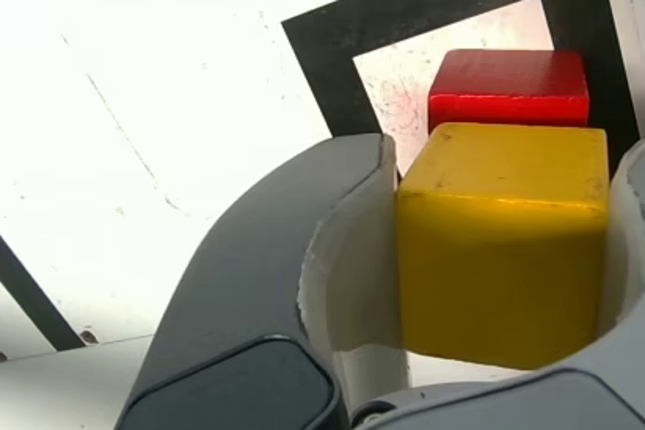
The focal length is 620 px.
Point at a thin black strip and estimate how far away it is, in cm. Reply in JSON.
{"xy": [58, 335], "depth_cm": 29.9}
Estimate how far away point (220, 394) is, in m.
0.069
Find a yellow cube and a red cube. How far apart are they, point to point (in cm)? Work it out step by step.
Yellow cube: pixel (501, 204), depth ≈ 11.5 cm
Red cube: pixel (487, 87), depth ≈ 16.1 cm
Gap in the image plane ≈ 3.1 cm
Depth gap = 16.1 − 11.5 = 4.6 cm
Straight-line distance = √(gap in the image plane² + depth gap²) = √(3.1² + 4.6²) = 5.5 cm
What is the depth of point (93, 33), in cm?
21.2
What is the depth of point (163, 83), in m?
0.216
